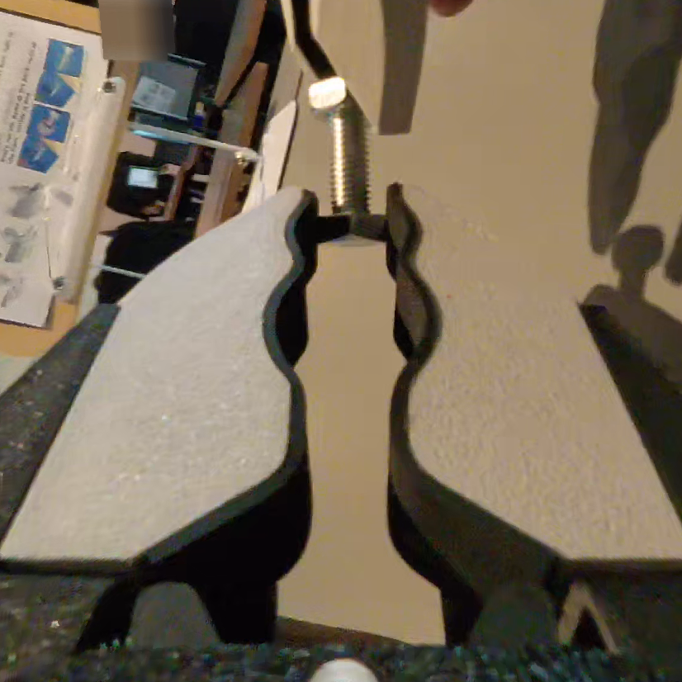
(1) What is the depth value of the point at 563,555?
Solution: The estimated depth of the point at 563,555 from the camera is 67 mm.
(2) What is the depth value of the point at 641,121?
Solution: The estimated depth of the point at 641,121 from the camera is 144 mm.
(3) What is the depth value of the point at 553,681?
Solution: The estimated depth of the point at 553,681 from the camera is 55 mm.
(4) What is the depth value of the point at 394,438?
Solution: The estimated depth of the point at 394,438 from the camera is 78 mm.
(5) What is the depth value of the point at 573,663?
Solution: The estimated depth of the point at 573,663 from the camera is 56 mm.
